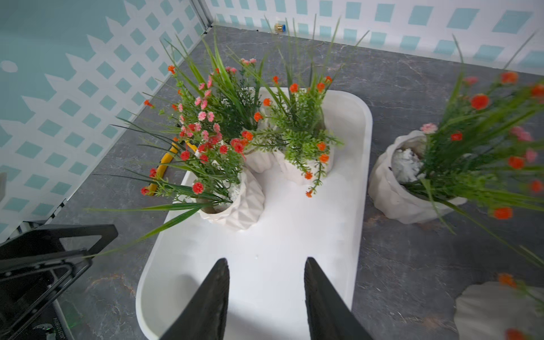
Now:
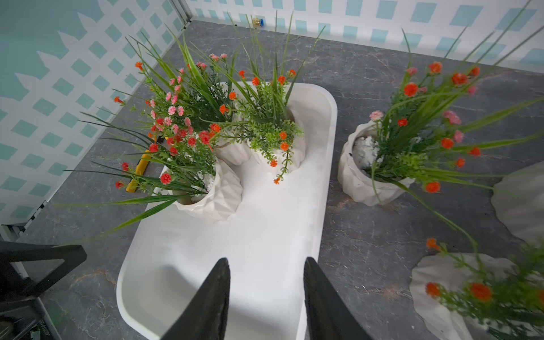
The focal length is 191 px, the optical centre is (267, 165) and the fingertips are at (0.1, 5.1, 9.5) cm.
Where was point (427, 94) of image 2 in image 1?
[495, 106]
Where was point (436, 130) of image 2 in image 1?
[498, 146]
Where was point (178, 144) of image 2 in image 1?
[209, 151]
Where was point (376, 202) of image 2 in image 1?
[415, 220]
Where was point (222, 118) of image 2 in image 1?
[248, 125]
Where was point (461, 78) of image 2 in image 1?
[542, 90]
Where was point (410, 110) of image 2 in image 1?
[466, 124]
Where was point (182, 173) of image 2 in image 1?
[210, 181]
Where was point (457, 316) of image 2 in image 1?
out of view
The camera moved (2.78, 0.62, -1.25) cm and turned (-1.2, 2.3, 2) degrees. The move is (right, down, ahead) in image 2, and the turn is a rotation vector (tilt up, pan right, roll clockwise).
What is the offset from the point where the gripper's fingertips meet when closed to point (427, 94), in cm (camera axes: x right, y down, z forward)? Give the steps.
In image 1: (495, 106)
Lens distortion: small
Corrected for the turn = (495, 106) rotated by (1.2, -2.3, -2) degrees = (477, 97)
Shift in x = 477 - 427 = 50 px
Pixels from centre = 477 - 267 = 210 px
Depth = (focal length × move right - pixels from centre × move ahead) / shift = (191 × 2.78 - 210 × (-1.25)) / 50 = (530.98 - (-262.5)) / 50 = 793.48 / 50 = 15.9 cm
Right of the camera ≈ 13.4 cm
Down from the camera ≈ -5.6 cm
From the fingertips = (right, down, depth) - fingertips = (13.4, -5.6, 15.9) - (0.1, 5.1, 9.5) = (13.3, -10.7, 6.4) cm
Between the fingers? no
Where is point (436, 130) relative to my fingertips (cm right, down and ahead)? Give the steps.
In image 1: (498, 146)
Lens distortion: small
Corrected for the turn = (498, 146) rotated by (1.2, -2.3, -2) degrees = (480, 135)
Shift in x = 480 - 436 = 44 px
Pixels from centre = 480 - 267 = 213 px
Depth = (focal length × move right - pixels from centre × move ahead) / shift = (191 × 2.78 - 213 × (-1.25)) / 44 = (530.98 - (-266.25)) / 44 = 797.23 / 44 = 18.1 cm
Right of the camera ≈ 16.1 cm
Down from the camera ≈ -3.1 cm
From the fingertips = (right, down, depth) - fingertips = (16.1, -3.1, 18.1) - (0.1, 5.1, 9.5) = (16.0, -8.2, 8.6) cm
Between the fingers? no
